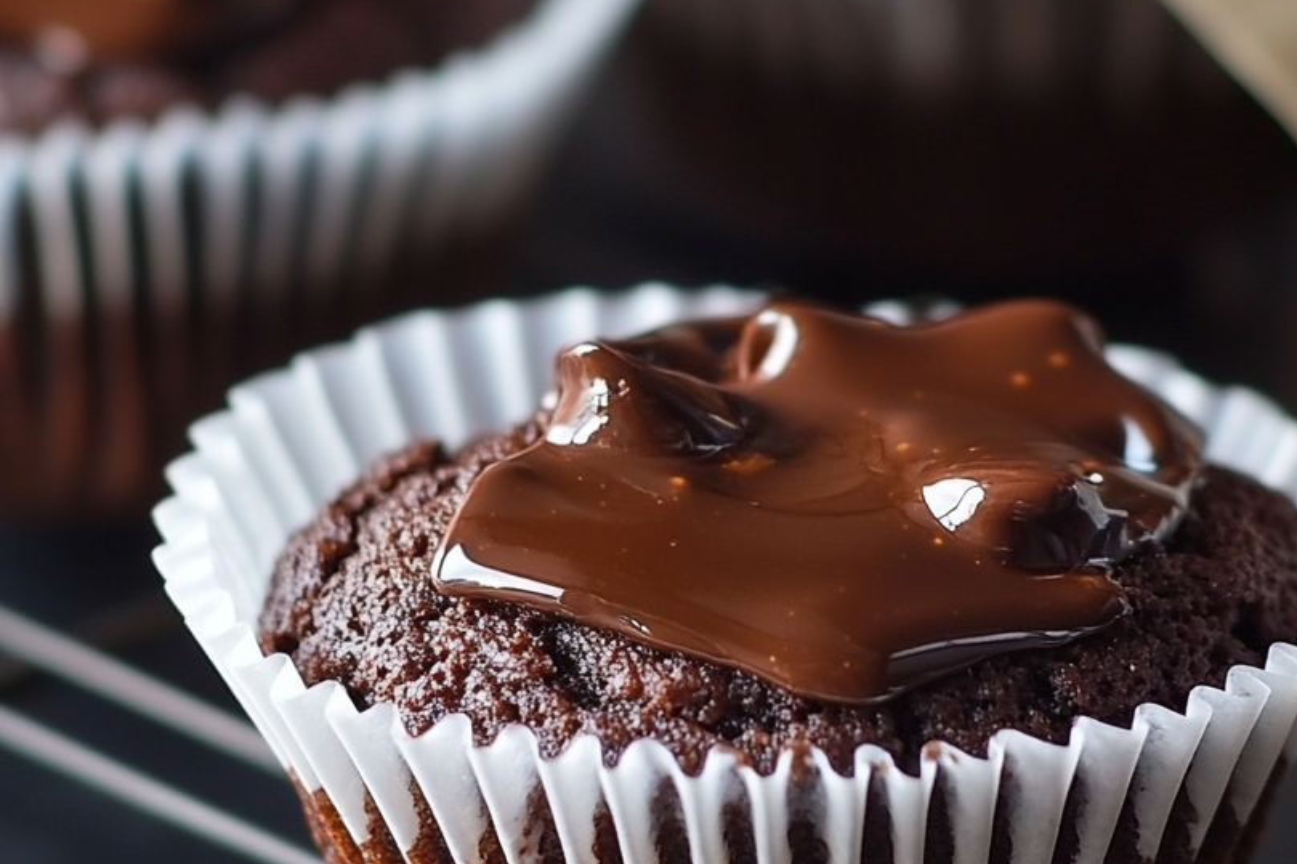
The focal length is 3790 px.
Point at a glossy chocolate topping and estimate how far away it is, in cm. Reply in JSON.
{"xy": [834, 491], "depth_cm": 21.2}
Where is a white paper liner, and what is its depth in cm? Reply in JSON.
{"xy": [499, 778], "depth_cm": 20.6}
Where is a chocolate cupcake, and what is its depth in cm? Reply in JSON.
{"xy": [776, 693], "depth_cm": 20.6}
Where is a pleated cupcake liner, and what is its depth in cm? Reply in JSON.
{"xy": [727, 856], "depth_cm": 20.6}
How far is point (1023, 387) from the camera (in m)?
0.223
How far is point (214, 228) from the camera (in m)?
0.279
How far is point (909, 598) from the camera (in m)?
0.206
